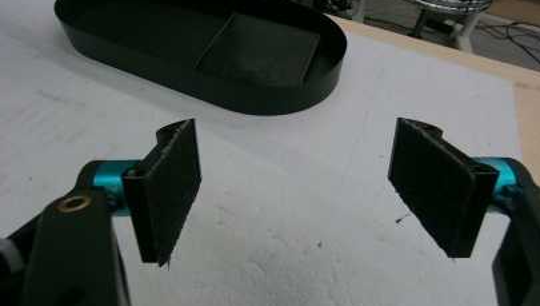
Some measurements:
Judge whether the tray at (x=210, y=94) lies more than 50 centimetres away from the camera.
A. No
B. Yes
A
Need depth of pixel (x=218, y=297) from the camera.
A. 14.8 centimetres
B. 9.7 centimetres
A
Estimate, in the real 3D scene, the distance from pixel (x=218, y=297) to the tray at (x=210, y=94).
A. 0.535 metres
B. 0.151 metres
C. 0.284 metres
B
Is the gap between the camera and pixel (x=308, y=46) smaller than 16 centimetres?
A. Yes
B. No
B
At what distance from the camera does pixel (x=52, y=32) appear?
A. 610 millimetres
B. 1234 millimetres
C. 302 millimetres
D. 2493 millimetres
C
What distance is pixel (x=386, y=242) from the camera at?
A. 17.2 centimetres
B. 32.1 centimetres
A
